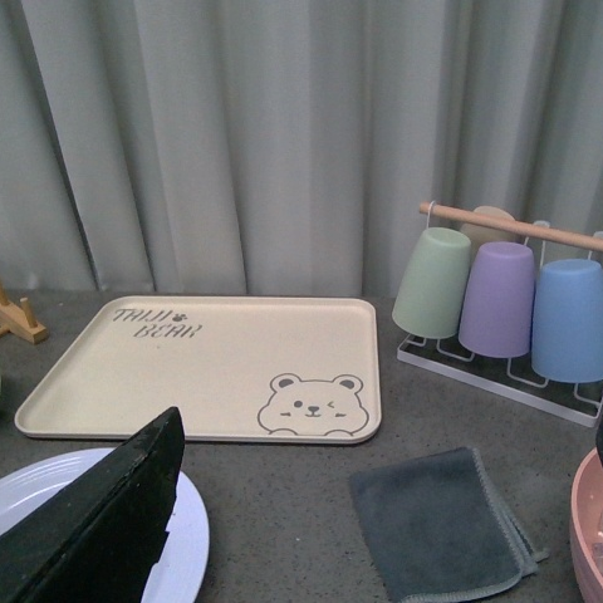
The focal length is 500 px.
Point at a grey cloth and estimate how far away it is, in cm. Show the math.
Location: (446, 543)
Endpoints: (369, 548), (510, 512)
Span in pixels = sqrt((510 - 369)^2 + (548 - 512)^2) = 146 px
Physical span: about 12.1 cm
Distance = focal length * physical span / span in pixels = 500 * 12.1 / 146 = 41.4 cm
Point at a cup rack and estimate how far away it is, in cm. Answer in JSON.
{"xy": [508, 377], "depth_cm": 56.3}
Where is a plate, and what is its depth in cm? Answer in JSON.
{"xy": [0, 505], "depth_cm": 40.1}
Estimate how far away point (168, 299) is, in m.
0.74
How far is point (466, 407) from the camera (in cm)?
53.6
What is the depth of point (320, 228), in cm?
69.1
